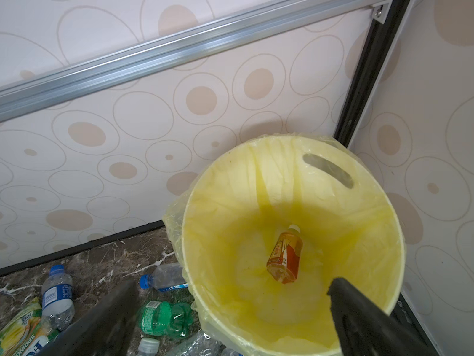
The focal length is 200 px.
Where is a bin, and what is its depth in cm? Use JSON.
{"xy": [350, 197], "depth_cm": 30.9}
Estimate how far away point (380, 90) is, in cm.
38.7
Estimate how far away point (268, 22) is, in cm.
27.8
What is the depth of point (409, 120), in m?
0.34
